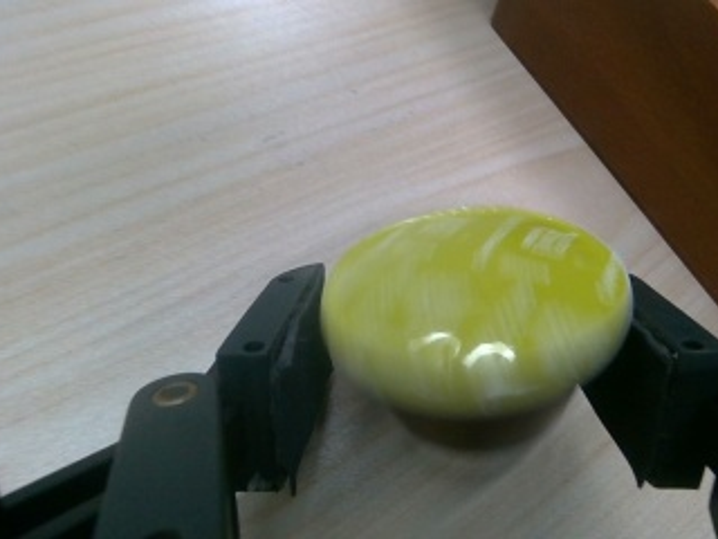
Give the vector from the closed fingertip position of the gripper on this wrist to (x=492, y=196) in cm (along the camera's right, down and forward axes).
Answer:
(1.7, -2.8, 2.2)

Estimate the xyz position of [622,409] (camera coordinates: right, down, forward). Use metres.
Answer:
(0.043, 0.023, 0.076)

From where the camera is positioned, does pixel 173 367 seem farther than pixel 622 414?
Yes

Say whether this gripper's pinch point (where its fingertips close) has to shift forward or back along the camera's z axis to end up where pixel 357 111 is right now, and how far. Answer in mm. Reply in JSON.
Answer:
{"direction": "forward", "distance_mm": 29}

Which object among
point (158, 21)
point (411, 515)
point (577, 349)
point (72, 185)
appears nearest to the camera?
point (577, 349)

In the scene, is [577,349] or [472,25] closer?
[577,349]

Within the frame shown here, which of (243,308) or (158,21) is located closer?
(243,308)

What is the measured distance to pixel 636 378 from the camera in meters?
0.07

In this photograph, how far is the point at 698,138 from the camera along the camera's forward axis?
0.367 feet

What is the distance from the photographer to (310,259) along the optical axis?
0.398ft

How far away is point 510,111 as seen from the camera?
147 mm

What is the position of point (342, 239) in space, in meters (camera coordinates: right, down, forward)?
(-0.004, -0.008, 0.124)

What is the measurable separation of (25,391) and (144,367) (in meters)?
0.02

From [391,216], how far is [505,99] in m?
0.06

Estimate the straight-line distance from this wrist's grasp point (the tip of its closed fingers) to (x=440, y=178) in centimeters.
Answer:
4.0

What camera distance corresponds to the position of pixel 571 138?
14.6 cm

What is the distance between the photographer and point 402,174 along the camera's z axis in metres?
0.13

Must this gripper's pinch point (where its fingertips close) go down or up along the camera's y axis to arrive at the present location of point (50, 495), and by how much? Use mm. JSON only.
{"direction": "down", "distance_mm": 20}

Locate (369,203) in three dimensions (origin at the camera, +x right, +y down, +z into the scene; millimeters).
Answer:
(3, -17, 129)

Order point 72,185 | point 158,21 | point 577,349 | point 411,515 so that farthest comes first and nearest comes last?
point 158,21 → point 72,185 → point 411,515 → point 577,349

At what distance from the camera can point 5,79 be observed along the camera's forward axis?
132 millimetres

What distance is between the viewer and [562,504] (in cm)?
10.4

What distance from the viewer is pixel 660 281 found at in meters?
0.13

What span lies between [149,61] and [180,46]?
10mm

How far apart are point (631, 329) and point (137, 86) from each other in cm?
13.3

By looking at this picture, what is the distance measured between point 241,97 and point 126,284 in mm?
59

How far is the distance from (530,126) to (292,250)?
83mm
